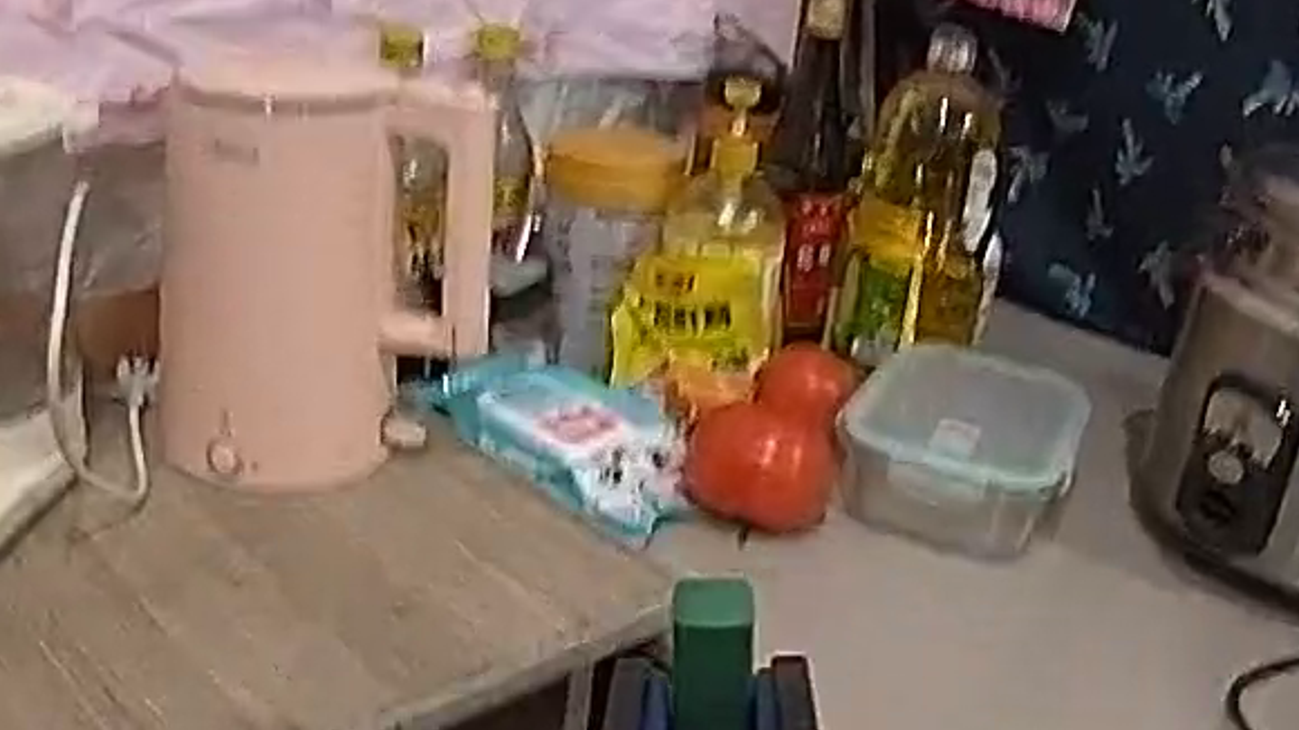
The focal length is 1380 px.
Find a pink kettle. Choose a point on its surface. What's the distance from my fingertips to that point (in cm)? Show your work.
Where the fingertips would meet: pixel (707, 699), depth: about 13.1 cm
Pink kettle: pixel (290, 325), depth: about 73.6 cm
Ahead = object depth - fingertip depth = 73.6 - 13.1 = 60.5 cm
Right of the fingertips: about -23.1 cm
Down from the fingertips: about -4.2 cm
Distance = sqrt(ahead^2 + right^2 + down^2) = sqrt(60.5^2 + (-23.1)^2 + (-4.2)^2) = 64.9 cm
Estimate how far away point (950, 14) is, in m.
1.255
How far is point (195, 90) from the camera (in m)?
0.693
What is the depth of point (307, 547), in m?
0.712
